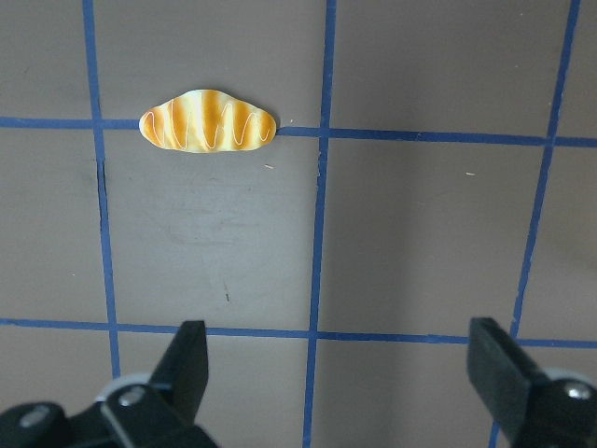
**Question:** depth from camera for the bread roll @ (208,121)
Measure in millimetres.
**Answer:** Around 422 mm

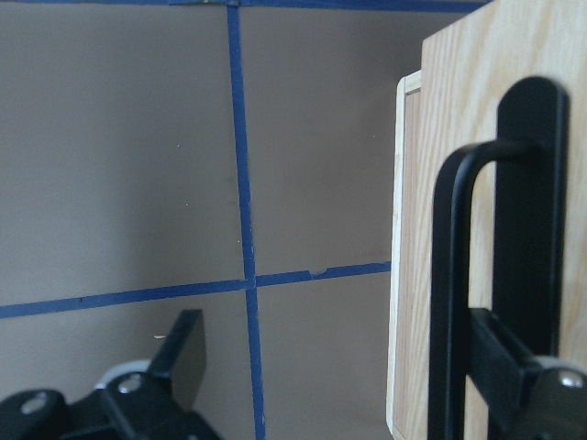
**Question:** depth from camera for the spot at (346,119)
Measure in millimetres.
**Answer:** Around 374 mm

